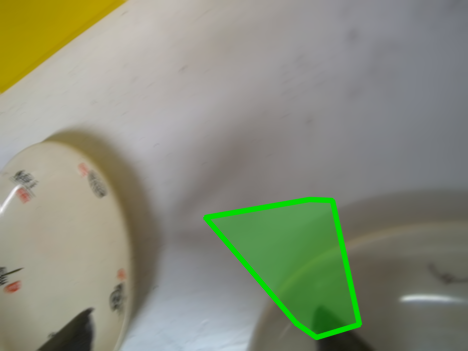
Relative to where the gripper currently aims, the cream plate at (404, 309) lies 8.1 centimetres to the right and 0.9 centimetres up.
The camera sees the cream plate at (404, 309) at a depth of 8.9 centimetres.
